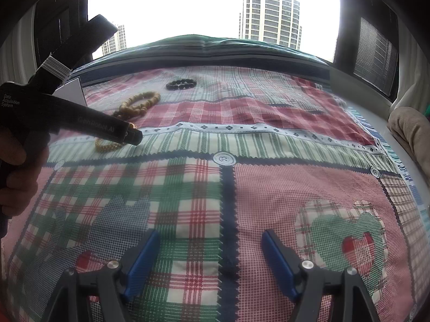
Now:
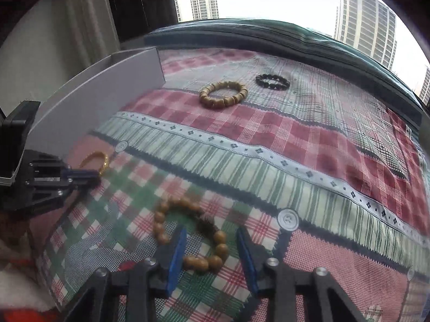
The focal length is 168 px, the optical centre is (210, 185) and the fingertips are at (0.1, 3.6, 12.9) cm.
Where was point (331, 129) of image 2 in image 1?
[239, 97]
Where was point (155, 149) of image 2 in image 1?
[90, 155]
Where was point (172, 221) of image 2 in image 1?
[116, 196]
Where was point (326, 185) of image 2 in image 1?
[248, 130]
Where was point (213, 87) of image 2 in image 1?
[130, 100]
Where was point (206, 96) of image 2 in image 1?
[125, 107]
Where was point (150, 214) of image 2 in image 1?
[94, 200]
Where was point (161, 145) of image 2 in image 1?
[94, 151]
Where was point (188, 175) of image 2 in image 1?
[123, 159]
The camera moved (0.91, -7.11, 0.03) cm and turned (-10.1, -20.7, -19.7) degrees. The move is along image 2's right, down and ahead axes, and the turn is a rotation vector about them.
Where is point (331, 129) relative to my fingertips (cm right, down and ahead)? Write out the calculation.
In image 1: (239, 97)
Lens distortion: significant, but it mostly cancels in the depth
Corrected for the turn = (239, 97) rotated by (10.1, 20.7, 19.7) degrees = (363, 66)
Parallax in y = 66 − 129 = -63 px
Pixels from centre = 66 − 185 = -119 px
Depth = (focal length × move down − pixels from centre × move ahead) / parallax = (168 × (-7.11) − (-119) × 0.03) / (-63) = (-1194.48 − (-3.57)) / (-63) = -1190.91 / (-63) = 18.9 cm
Right of the camera ≈ 17.8 cm
Down from the camera ≈ -8.1 cm
Offset = (right, down, depth) − fingertips = (17.8, -8.1, 18.9) − (0.1, 3.6, 12.9) = (17.7, -11.7, 6.0) cm
If I closed now, would that point be between the fingertips? no
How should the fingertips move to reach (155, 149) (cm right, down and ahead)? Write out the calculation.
In image 1: (90, 155)
Lens distortion: too large to triangulate
Depth ≈ 21.4 cm
Right of the camera ≈ -7.3 cm
Down from the camera ≈ -4.7 cm
Offset = (right, down, depth) − fingertips = (-7.3, -4.7, 21.4) − (0.1, 3.6, 12.9) = (-7.4, -8.3, 8.5) cm
If I closed now, would that point be between the fingertips? no
